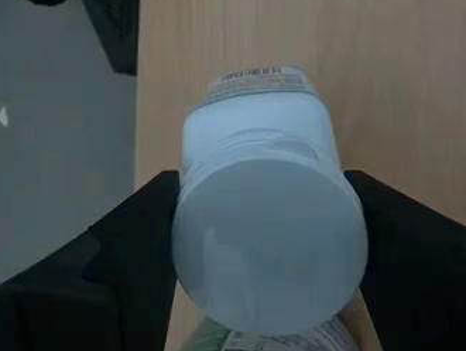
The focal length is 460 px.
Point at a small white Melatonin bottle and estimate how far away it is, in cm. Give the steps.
Pixel: (269, 231)
Opposite edges: (174, 218), (351, 189)
Size in the image = √((351 − 174)² + (218 − 189)²) = 179 px
Physical size ≈ 3.3 cm
Depth = focal length × physical size ÷ size in the image = 460 × 3.3 ÷ 179 = 8.5 cm
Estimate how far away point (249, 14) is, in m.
0.192
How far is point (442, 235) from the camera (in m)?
0.072
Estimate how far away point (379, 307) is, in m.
0.086
